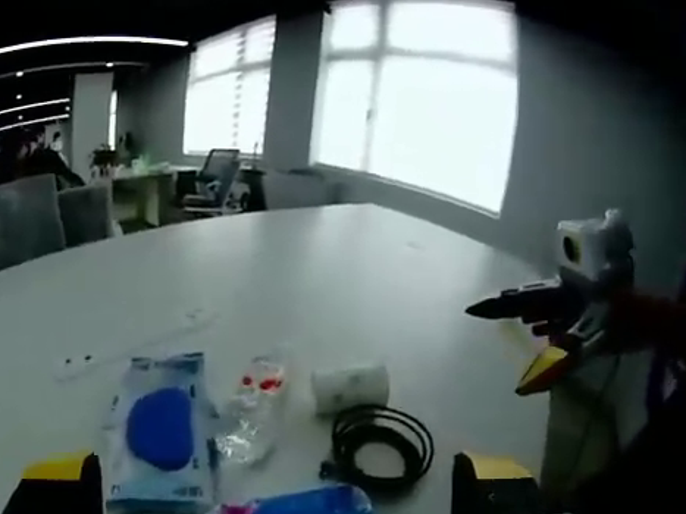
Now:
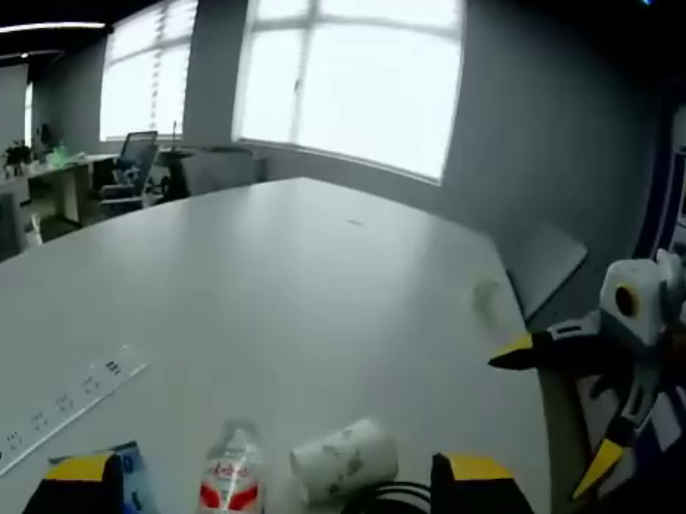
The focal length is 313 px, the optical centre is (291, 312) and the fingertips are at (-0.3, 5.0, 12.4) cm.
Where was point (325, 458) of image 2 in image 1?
[335, 376]
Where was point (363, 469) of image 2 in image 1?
[361, 384]
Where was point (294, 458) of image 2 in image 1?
[314, 376]
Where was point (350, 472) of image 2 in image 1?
[350, 385]
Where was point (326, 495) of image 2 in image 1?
[332, 405]
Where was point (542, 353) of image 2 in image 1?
[509, 301]
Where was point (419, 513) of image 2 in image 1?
[408, 444]
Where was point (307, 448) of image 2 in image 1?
[325, 371]
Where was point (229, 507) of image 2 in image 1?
[261, 389]
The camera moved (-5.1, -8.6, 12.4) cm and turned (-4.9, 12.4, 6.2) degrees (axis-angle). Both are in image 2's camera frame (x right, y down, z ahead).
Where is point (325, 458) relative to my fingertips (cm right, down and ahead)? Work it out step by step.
Same point in image 1: (335, 376)
Lens distortion: too large to triangulate
Estimated depth ≈ 24.5 cm
Right of the camera ≈ 2.9 cm
Down from the camera ≈ 12.5 cm
Offset = (right, down, depth) − fingertips = (2.9, 12.5, 24.5) − (-0.3, 5.0, 12.4) = (3.2, 7.5, 12.1) cm
Between the fingers? no
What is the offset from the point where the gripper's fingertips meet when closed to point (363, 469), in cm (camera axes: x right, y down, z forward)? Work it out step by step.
Same point in image 1: (361, 384)
Lens distortion: too large to triangulate
Estimated depth ≈ 24.0 cm
Right of the camera ≈ 6.2 cm
Down from the camera ≈ 13.5 cm
Offset = (right, down, depth) − fingertips = (6.2, 13.5, 24.0) − (-0.3, 5.0, 12.4) = (6.5, 8.5, 11.6) cm
Between the fingers? no
